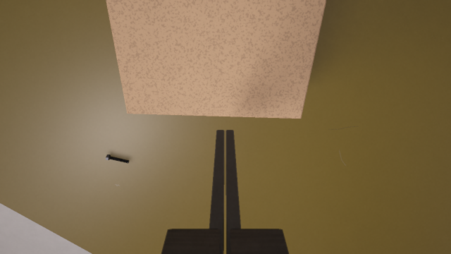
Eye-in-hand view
**Question:** What forward advance puts the fingertips level with the bolt at x=116, y=158?
**Answer:** 6.0 centimeters

**Question:** Before grasping the bolt at x=116, y=158, should you move the gripper right?
**Answer:** no

**Question:** Where do I need to move, side to side and up and down, to be pointing at the box at x=215, y=56?
**Answer:** 0.5 centimeters to the left; 3.9 centimeters up

**Question:** By how much should the gripper move forward to bring its tips level with the box at x=215, y=56?
**Answer:** 2.3 centimeters

**Question:** From the camera's perspective on the wrist, up or down to point at the bolt at x=116, y=158?
**Answer:** down

